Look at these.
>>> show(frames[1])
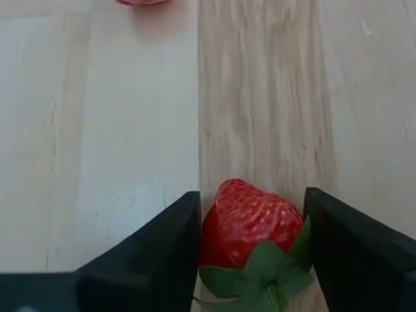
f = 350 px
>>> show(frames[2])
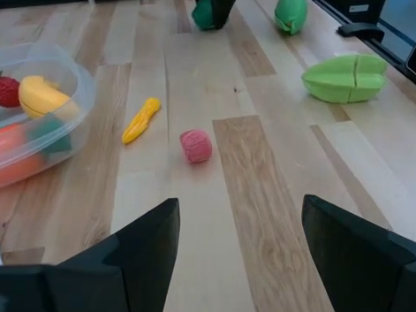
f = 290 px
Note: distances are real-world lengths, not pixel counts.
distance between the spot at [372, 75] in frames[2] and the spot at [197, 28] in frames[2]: 29 cm
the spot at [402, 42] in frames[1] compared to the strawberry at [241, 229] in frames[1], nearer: The strawberry at [241, 229] in frames[1]
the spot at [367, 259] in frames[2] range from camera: 7 cm
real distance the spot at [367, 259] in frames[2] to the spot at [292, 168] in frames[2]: 18 cm
